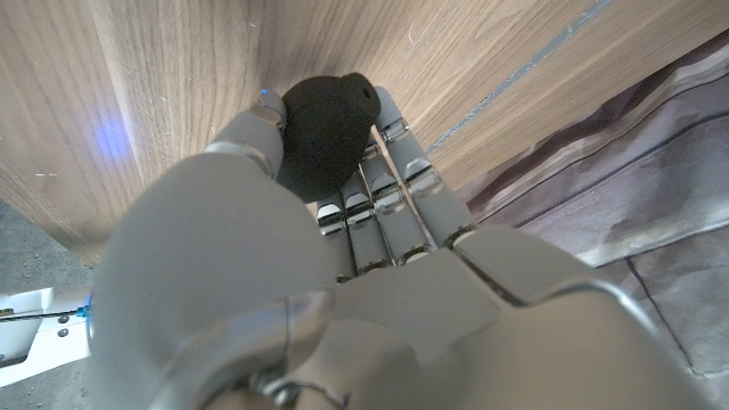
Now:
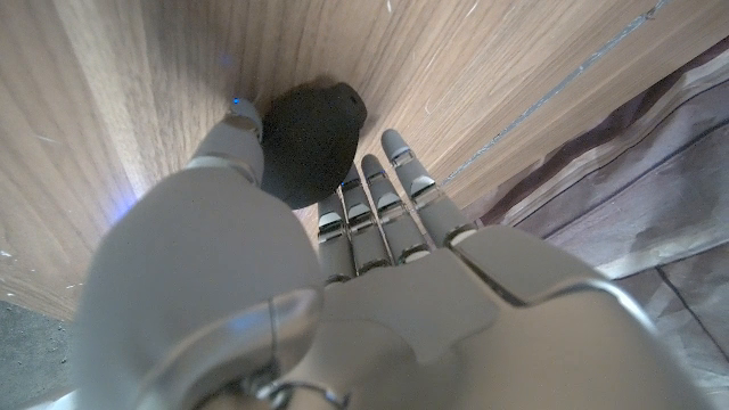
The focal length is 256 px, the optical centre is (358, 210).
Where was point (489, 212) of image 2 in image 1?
[476, 197]
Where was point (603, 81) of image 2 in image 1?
[593, 56]
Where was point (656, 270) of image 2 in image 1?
[625, 260]
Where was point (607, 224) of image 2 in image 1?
[585, 214]
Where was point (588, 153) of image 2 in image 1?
[576, 143]
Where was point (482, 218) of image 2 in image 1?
[469, 203]
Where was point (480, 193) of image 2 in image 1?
[468, 175]
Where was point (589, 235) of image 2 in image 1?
[567, 223]
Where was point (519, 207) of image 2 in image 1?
[505, 193]
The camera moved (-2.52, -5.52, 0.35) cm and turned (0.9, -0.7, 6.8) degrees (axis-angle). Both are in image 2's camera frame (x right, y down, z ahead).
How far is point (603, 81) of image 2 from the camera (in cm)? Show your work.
In image 1: (593, 56)
Lens distortion: small, but non-square pixels can throw off triangulation
Depth by eye ≈ 29.4 cm
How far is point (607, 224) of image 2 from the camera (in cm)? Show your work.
In image 1: (585, 214)
Lens distortion: small
Corrected for the turn = (585, 214) rotated by (-0.9, 0.7, -6.8) degrees = (590, 191)
Parallax in y = 191 - 224 = -33 px
Pixels from centre = 191 - 210 = -19 px
Depth = (focal length · move down - pixels from centre · move ahead) / parallax = (256 · (-5.52) - (-19) · 0.35) / (-33) = (-1413.12 - (-6.65)) / (-33) = -1406.47 / (-33) = 42.6 cm
